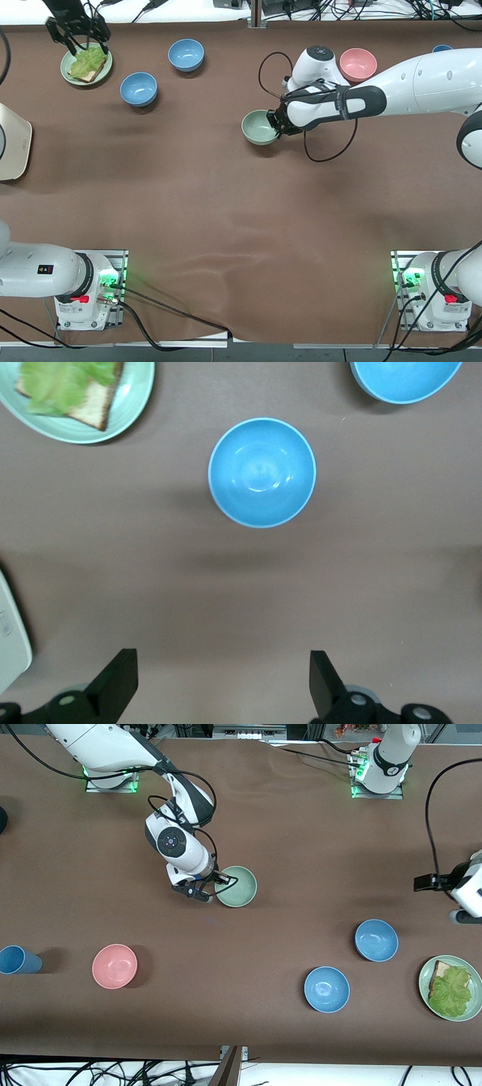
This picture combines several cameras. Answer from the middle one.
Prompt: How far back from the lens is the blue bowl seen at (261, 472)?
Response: 40.2 centimeters

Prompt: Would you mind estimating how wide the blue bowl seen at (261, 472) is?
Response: 13.6 centimeters

